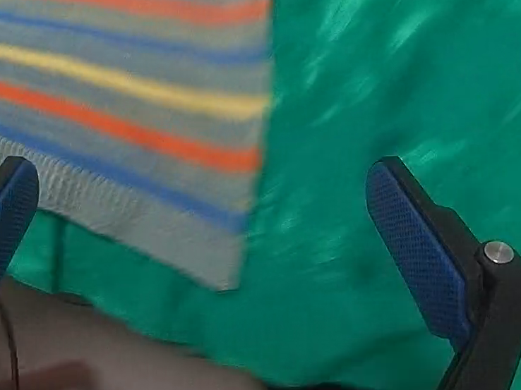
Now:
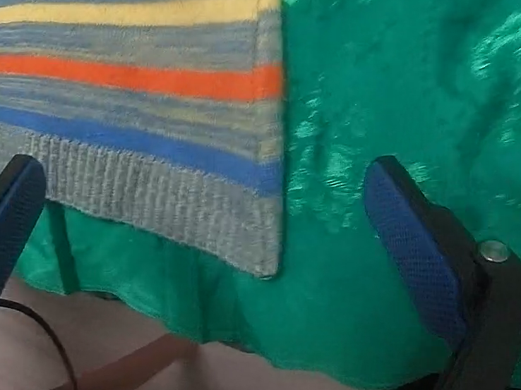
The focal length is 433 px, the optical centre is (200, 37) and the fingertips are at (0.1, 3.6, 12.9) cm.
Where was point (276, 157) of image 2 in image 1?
[246, 211]
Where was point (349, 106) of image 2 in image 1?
[302, 185]
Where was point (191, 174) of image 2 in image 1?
[181, 213]
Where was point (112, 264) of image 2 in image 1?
[95, 272]
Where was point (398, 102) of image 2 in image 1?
[336, 188]
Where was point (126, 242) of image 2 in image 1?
[113, 256]
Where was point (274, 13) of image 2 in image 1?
[263, 115]
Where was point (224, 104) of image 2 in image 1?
[216, 170]
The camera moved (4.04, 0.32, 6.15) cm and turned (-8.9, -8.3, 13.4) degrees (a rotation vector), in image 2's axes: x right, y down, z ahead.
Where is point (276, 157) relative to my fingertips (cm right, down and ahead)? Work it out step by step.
Match in image 1: (246, 211)
Lens distortion: large, but it mostly cancels out here
Without the rotation = (246, 211) rotated by (8.9, 8.3, -13.4) degrees = (338, 119)
Parallax in x = 338 - 276 = 62 px
Pixels from centre = 338 - 200 = 138 px
Depth = (focal length · move right - pixels from centre · move ahead) / parallax = (433 · 4.04 - 138 · 6.15) / 62 = (1749.32 - 848.7) / 62 = 900.62 / 62 = 14.5 cm
Right of the camera ≈ 2.6 cm
Down from the camera ≈ 4.2 cm
Offset = (right, down, depth) - fingertips = (2.6, 4.2, 14.5) - (0.1, 3.6, 12.9) = (2.5, 0.6, 1.6) cm
Is that point where the fingertips would close? maybe
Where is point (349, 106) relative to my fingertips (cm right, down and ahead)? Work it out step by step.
Match in image 1: (302, 185)
Lens distortion: too large to triangulate
Depth by eye ≈ 13.2 cm
Right of the camera ≈ 4.8 cm
Down from the camera ≈ 2.2 cm
Offset = (right, down, depth) - fingertips = (4.8, 2.2, 13.2) - (0.1, 3.6, 12.9) = (4.7, -1.4, 0.3) cm
Is that point where the fingertips would close? maybe
